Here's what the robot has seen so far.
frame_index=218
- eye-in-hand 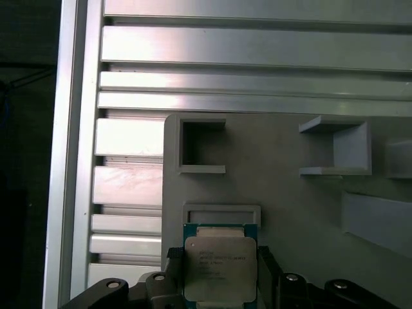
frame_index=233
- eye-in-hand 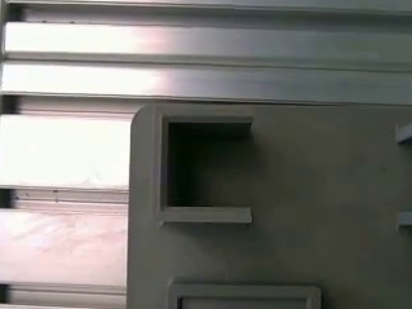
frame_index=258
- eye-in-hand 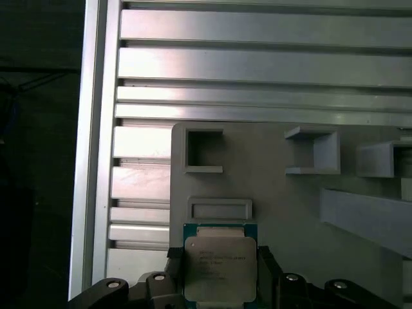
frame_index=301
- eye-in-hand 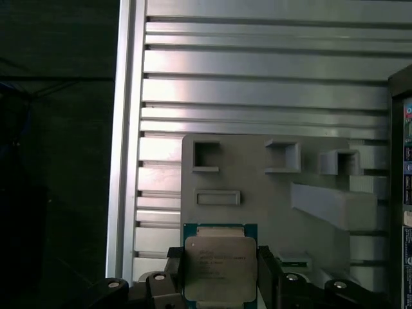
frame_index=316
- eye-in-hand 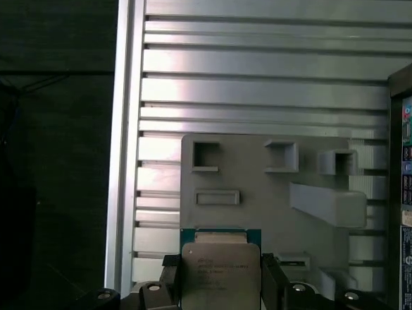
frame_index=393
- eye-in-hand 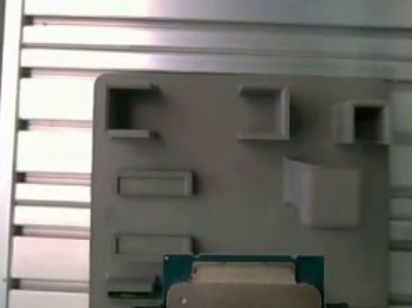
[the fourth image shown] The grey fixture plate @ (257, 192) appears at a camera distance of 32.9 cm.
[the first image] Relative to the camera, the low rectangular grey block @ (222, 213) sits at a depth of 19.0 cm.
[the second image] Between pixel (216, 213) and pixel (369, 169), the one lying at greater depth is pixel (369, 169).
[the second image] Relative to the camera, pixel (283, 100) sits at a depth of 21.7 cm.
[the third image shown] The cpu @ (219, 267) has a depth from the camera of 14.8 cm.
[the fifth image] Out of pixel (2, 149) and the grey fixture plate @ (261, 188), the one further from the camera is pixel (2, 149).
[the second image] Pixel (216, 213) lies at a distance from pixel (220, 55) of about 8.2 cm.
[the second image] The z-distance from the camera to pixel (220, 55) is 22.1 cm.
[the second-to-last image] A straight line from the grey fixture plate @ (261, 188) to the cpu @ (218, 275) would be 22.2 cm long.
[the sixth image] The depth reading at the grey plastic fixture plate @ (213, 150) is 40.9 cm.
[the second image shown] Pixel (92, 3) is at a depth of 22.4 cm.
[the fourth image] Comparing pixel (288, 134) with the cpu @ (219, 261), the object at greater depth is pixel (288, 134).
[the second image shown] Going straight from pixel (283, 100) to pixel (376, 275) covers 8.1 cm.
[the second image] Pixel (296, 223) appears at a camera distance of 20.4 cm.
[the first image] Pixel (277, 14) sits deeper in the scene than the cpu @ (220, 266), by 6.6 cm.
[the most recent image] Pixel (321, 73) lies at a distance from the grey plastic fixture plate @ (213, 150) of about 10.0 cm.
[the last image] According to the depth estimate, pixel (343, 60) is 41.2 cm from the camera.
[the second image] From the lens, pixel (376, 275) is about 20.0 cm away.
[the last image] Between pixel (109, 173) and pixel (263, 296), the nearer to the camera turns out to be pixel (263, 296).
